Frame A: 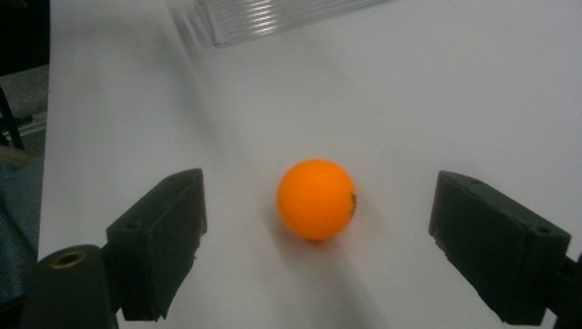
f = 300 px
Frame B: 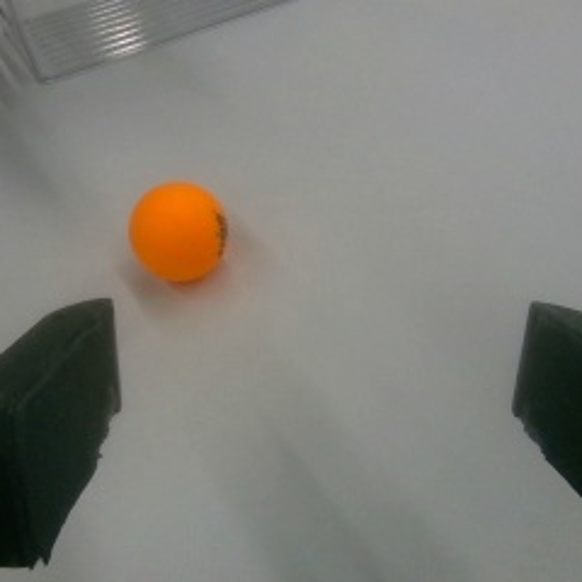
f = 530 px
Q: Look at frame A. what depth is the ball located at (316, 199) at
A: 0.137 m.
